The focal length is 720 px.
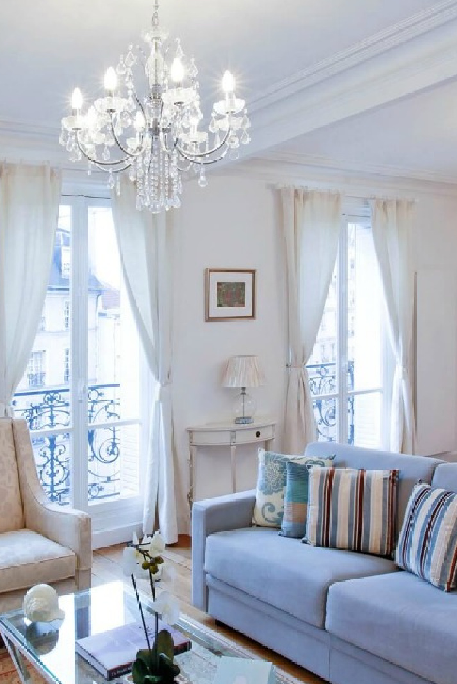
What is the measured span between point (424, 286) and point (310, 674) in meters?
4.11

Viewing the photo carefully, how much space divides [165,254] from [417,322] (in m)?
2.65

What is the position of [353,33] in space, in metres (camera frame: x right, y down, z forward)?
(0.51, -1.27, 2.99)

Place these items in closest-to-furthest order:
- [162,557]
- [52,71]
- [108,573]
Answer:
[162,557] < [52,71] < [108,573]

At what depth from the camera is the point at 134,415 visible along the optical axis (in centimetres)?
504

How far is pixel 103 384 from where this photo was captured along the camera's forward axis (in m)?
4.90

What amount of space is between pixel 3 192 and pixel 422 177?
11.6 ft

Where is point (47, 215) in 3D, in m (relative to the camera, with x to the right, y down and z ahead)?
(-1.11, -0.78, 4.38)

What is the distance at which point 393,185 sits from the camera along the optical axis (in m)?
6.25

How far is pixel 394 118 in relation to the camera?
4394 millimetres

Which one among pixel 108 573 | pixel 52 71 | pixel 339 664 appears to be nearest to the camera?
pixel 339 664

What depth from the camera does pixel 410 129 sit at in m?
4.66

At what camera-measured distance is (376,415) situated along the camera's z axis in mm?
6380

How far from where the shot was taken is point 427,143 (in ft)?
16.6

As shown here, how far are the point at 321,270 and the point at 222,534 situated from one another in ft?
8.90

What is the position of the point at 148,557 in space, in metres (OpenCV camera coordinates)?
(-0.24, 0.63, 2.09)

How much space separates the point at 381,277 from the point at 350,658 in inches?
151

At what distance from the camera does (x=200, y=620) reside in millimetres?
3620

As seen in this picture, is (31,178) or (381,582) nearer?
(381,582)

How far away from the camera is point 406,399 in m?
6.24

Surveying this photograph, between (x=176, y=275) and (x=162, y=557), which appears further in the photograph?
(x=176, y=275)

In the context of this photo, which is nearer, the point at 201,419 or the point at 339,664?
the point at 339,664

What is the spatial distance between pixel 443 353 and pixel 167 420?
2980mm
